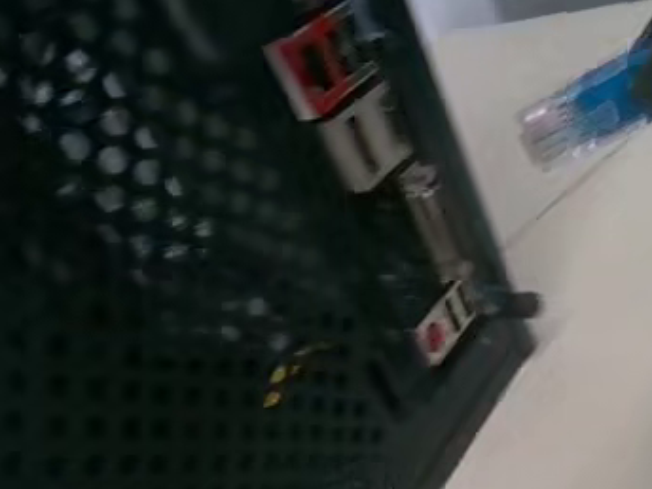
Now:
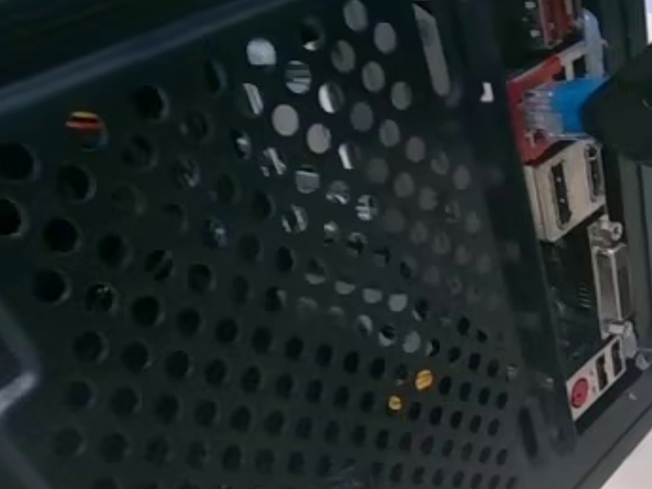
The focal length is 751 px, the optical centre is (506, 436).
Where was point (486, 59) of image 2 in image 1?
[245, 22]
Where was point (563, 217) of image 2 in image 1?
[371, 167]
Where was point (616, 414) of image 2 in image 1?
[475, 359]
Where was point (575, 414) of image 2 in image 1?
[434, 358]
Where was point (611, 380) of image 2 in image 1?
[464, 322]
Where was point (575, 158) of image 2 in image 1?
[370, 109]
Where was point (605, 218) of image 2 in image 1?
[416, 164]
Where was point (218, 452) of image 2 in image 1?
[43, 422]
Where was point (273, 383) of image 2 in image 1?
[89, 350]
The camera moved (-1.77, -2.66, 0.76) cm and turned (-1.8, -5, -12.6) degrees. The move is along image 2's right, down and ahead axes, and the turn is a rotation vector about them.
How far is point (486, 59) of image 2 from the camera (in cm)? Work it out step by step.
Match in image 1: (245, 22)
Lens distortion: too large to triangulate
Estimated depth ≈ 15.6 cm
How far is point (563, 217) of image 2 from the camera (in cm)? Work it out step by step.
Match in image 1: (371, 167)
Lens distortion: small
With the camera's turn undone = (371, 167) rotated by (1.8, 5, 12.6) degrees = (500, 127)
Parallax in y = 127 - 217 = -90 px
Pixels from centre = 127 - 436 = -309 px
Depth = (focal length × move down - pixels from centre × move ahead) / parallax = (751 × (-2.66) - (-309) × 0.76) / (-90) = (-1997.66 - (-234.84)) / (-90) = -1762.82 / (-90) = 19.6 cm
